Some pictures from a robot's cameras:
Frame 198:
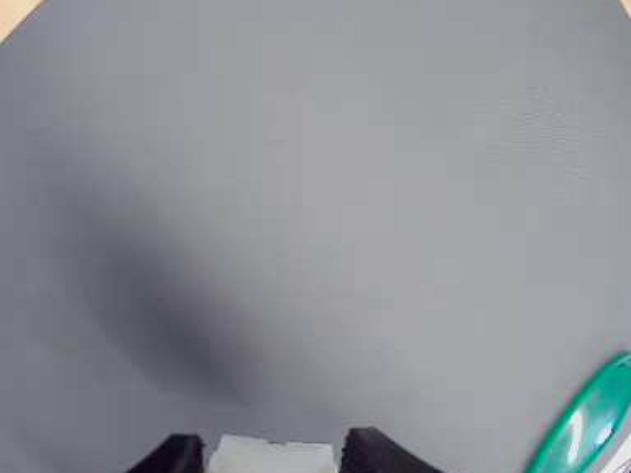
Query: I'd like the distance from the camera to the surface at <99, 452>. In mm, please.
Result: Roughly 117 mm.
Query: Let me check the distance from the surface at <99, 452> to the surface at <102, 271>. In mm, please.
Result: Roughly 65 mm in a straight line.
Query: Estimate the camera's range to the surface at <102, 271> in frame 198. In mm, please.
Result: Roughly 114 mm from the viewpoint.
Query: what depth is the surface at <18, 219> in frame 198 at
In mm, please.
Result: 110 mm or so.
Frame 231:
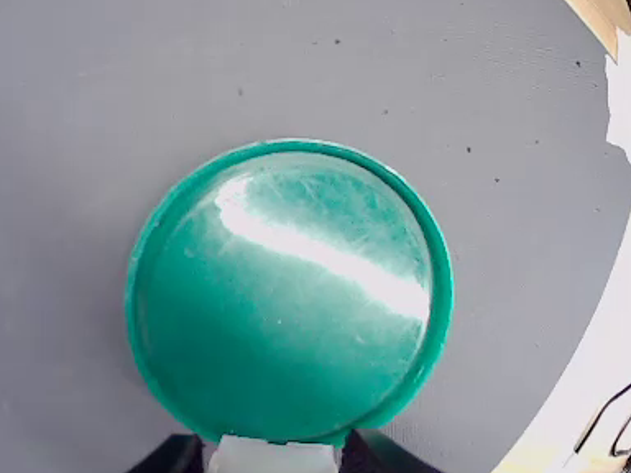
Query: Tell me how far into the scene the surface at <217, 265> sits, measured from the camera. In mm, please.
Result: 115 mm.
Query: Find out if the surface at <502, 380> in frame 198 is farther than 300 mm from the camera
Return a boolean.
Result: false
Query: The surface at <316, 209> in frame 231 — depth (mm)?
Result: Close to 117 mm.
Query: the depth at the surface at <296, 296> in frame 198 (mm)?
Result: It's roughly 120 mm from the lens.
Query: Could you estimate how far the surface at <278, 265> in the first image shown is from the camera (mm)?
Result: I'd say 119 mm.
